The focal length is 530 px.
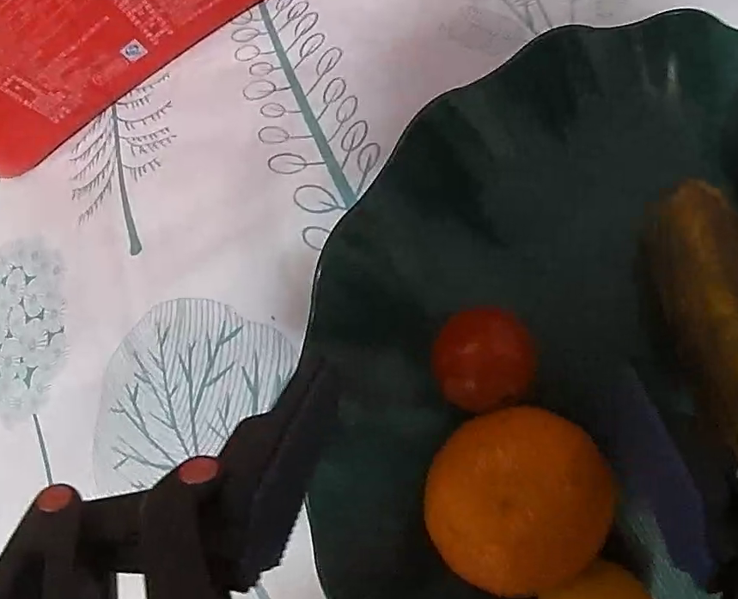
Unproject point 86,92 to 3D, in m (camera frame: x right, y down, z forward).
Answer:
(-0.130, -0.085, 0.197)

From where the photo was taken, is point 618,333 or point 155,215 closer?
point 618,333

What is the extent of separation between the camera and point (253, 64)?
0.649 ft

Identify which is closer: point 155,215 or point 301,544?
point 301,544

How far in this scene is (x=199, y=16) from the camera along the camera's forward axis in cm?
19.3

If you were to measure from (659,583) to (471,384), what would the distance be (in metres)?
0.083

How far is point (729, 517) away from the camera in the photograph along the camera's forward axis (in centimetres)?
6.2

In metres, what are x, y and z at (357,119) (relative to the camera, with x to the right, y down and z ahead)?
(-0.005, -0.063, 0.179)

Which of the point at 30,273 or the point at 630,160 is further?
the point at 30,273

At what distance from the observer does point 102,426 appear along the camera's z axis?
7.17 inches

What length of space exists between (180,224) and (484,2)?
0.471ft

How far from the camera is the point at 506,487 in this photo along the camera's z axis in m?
0.106

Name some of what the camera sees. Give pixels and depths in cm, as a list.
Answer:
- green plate [517, 99]: 14.1 cm
- bench [148, 271]: 18.9 cm

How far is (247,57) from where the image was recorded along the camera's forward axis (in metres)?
0.199

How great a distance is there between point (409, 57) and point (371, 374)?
4.59 inches

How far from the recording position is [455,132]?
14.1cm

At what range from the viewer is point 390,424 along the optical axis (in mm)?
136

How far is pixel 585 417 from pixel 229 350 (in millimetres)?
113
